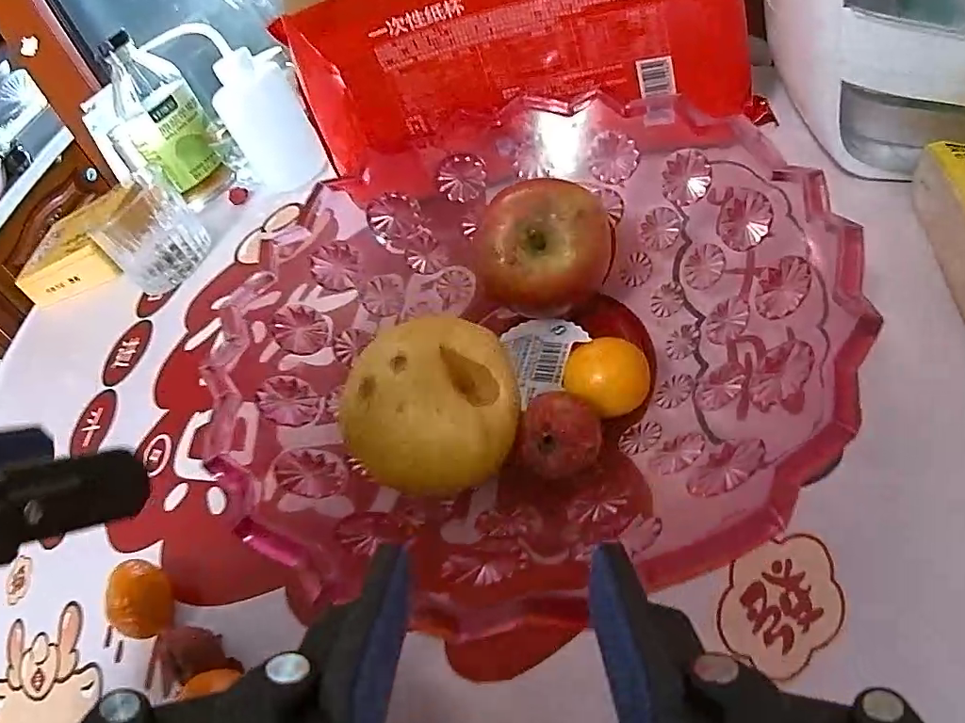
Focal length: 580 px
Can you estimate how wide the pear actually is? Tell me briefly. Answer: It's about 0.064 m across.
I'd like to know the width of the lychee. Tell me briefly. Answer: The lychee: about 0.032 m.
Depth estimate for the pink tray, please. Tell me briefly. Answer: 0.155 m, roughly.
